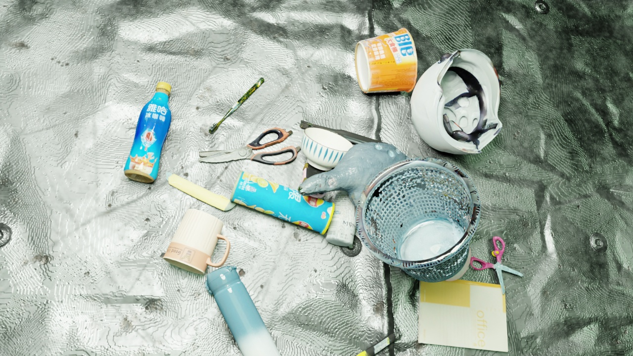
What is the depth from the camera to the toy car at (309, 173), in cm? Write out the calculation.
Opposite edges: (312, 166), (314, 197)
Actual size parallel to the image plane ≈ 6.7 cm
Apparent size = √((314 - 312)² + (197 - 166)²) = 31 px
Focal length ≈ 450 px
Distance = focal length × actual size / apparent size = 450 × 6.7 / 31 = 97.3 cm
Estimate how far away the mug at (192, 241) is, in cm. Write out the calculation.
Opposite edges: (215, 217), (188, 270)
Actual size parallel to the image plane ≈ 11.8 cm
Apparent size = √((215 - 188)² + (270 - 217)²) = 59 px
Distance = focal length × actual size / apparent size = 450 × 11.8 / 59 = 90.0 cm
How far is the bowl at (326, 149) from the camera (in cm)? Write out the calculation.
Opposite edges: (304, 129), (347, 152)
Actual size parallel to the image plane ≈ 10.6 cm
Apparent size = √((347 - 304)² + (152 - 129)²) = 49 px
Distance = focal length × actual size / apparent size = 450 × 10.6 / 49 = 97.3 cm
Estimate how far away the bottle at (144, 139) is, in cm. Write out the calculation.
Opposite edges: (163, 82), (138, 181)
Actual size parallel to the image plane ≈ 21.5 cm
Apparent size = √((163 - 138)² + (181 - 82)²) = 102 px
Distance = focal length × actual size / apparent size = 450 × 21.5 / 102 = 94.9 cm
